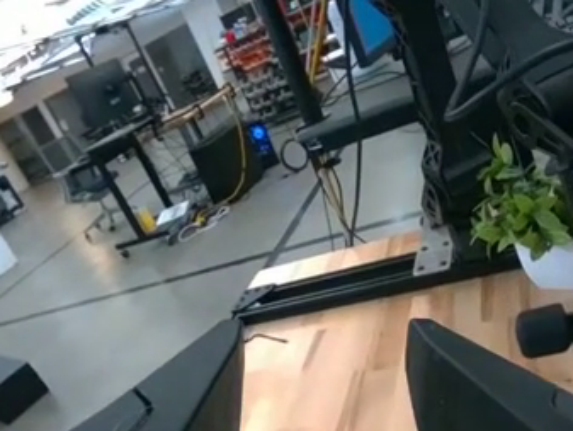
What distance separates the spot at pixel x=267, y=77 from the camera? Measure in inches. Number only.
230.2
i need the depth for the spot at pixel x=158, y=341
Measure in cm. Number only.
311.3
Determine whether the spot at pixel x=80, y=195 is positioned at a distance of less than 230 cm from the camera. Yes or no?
No
